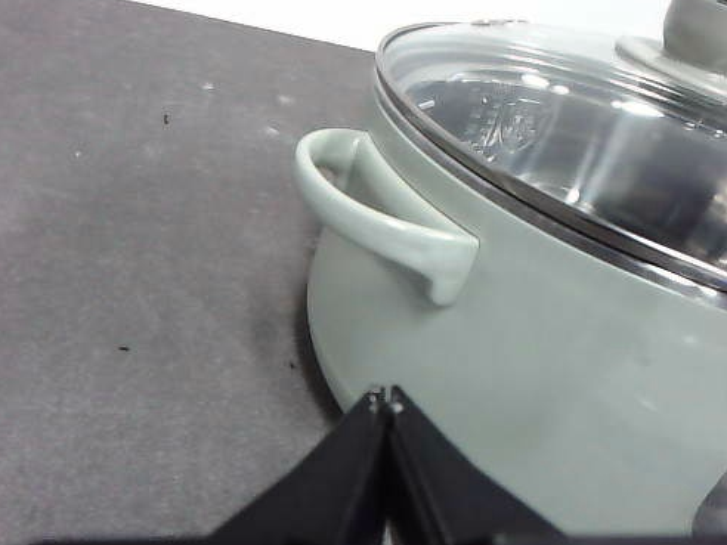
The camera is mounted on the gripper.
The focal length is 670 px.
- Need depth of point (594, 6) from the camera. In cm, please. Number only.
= 79.4
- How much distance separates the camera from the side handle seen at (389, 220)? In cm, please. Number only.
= 20.2
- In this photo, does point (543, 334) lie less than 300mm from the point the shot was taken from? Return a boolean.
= True
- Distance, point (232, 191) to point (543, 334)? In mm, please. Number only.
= 287
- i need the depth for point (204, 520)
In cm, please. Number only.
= 24.9
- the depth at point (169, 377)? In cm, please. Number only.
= 29.9
